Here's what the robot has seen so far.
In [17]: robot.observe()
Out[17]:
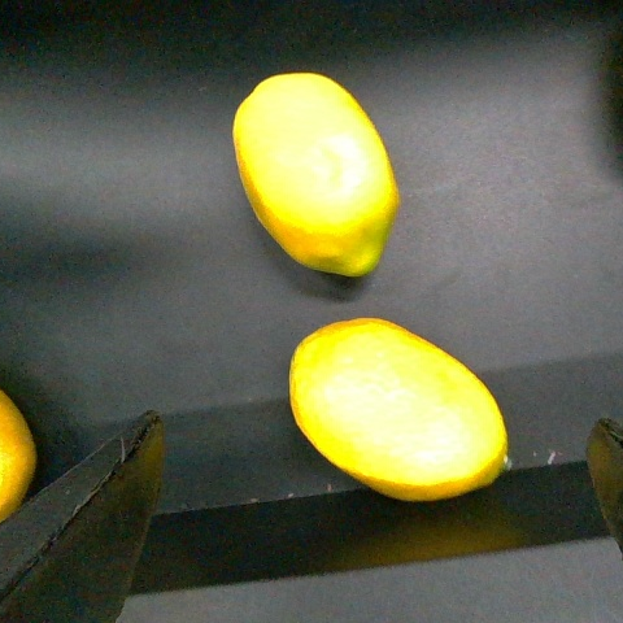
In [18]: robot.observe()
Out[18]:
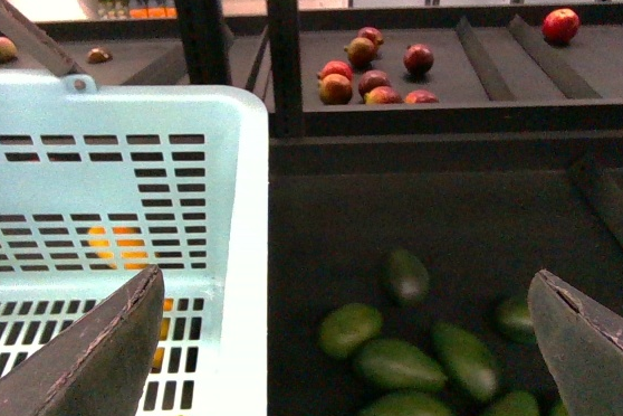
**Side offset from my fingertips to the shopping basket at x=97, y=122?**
Left: 6.0in.

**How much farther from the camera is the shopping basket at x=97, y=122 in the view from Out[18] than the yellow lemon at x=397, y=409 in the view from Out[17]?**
5.2in.

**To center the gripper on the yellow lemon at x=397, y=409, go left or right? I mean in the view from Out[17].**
Right.

